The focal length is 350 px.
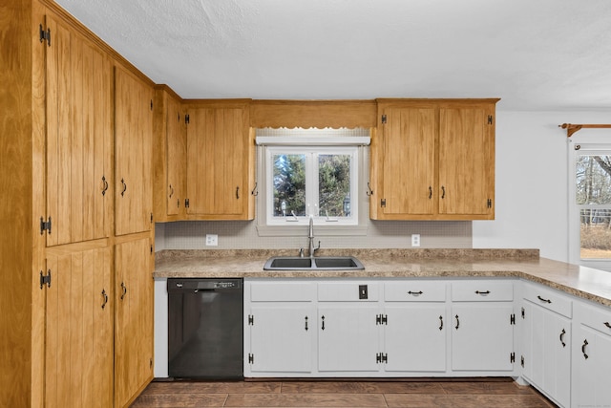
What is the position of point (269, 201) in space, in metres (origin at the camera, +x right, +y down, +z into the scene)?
(-0.34, -0.03, 3.36)

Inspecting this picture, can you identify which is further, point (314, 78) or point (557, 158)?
point (557, 158)

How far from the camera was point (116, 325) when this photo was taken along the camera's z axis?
215 centimetres

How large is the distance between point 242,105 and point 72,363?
7.05 feet

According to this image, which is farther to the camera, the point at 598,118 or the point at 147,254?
the point at 598,118

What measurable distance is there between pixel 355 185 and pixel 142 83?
1.98 metres

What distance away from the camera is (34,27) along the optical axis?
57.6 inches

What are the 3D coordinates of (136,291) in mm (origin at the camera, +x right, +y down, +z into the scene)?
(-1155, 602, 2395)

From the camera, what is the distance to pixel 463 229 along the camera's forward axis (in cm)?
332

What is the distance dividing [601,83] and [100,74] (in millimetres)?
3402

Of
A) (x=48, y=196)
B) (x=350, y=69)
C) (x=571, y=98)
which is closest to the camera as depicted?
(x=48, y=196)

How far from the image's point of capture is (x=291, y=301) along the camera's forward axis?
105 inches

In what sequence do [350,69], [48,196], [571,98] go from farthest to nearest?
[571,98] → [350,69] → [48,196]

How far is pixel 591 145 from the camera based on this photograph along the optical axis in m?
3.37

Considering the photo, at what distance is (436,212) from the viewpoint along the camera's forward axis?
3.01 meters

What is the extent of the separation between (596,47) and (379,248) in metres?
2.09

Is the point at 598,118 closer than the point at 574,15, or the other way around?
the point at 574,15

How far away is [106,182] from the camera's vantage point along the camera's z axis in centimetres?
203

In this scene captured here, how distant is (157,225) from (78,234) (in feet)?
4.73

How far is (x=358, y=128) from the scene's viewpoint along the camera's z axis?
3.21m

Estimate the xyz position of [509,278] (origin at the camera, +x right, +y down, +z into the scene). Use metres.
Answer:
(1.56, 0.57, 2.68)

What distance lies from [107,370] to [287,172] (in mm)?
2097

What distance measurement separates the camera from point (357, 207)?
334cm
